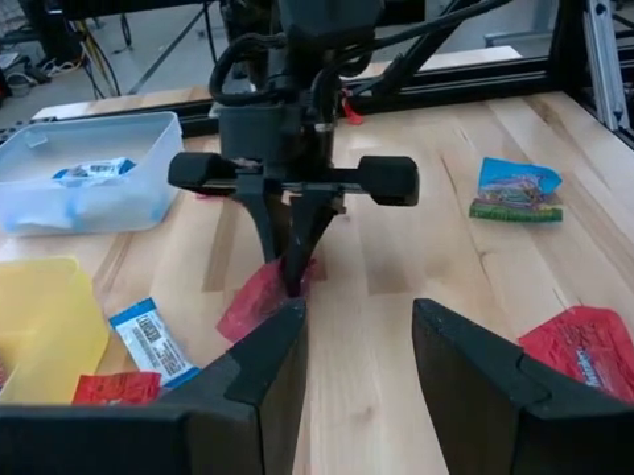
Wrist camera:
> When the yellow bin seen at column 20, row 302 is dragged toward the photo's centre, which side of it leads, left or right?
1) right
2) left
1) right
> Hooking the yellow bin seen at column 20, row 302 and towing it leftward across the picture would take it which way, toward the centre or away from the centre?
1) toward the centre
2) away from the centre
2) away from the centre
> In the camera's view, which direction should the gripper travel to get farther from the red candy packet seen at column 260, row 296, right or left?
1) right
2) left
1) right
